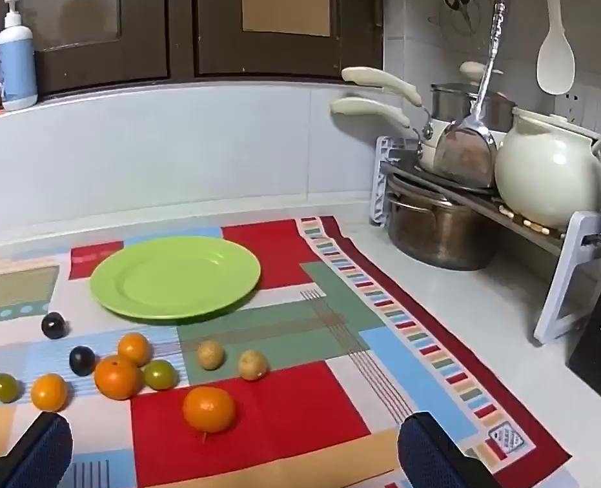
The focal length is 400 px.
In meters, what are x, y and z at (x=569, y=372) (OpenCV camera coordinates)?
(0.324, 0.134, 0.373)

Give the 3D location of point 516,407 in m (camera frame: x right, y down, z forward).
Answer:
(0.217, 0.147, 0.322)

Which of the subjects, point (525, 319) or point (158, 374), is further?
point (525, 319)

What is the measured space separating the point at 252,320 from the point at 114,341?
153mm

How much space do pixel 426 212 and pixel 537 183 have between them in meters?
0.195

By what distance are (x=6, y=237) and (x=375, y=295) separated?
56.2 cm

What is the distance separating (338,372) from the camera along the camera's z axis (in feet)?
1.185

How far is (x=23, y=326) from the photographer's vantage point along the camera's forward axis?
14.79 inches

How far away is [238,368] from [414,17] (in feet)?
2.172

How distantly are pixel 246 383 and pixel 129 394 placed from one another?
0.105 m

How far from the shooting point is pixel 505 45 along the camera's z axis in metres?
0.536

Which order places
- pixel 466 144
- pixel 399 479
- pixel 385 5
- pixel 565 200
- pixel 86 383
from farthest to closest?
pixel 385 5, pixel 466 144, pixel 565 200, pixel 86 383, pixel 399 479

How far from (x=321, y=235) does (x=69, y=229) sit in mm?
406

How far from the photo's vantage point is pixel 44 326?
1.163 feet

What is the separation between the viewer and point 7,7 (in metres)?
0.422

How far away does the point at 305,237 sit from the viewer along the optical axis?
0.644 m

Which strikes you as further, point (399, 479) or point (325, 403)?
point (325, 403)

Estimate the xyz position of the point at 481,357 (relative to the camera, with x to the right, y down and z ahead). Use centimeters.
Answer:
(20.3, 11.6, 39.3)

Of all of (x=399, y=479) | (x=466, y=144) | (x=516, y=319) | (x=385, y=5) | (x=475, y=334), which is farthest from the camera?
(x=385, y=5)

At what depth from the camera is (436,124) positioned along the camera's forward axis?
0.569 meters

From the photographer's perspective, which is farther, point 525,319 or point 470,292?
point 470,292

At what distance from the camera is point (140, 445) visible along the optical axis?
258mm

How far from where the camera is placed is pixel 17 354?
1.082 feet
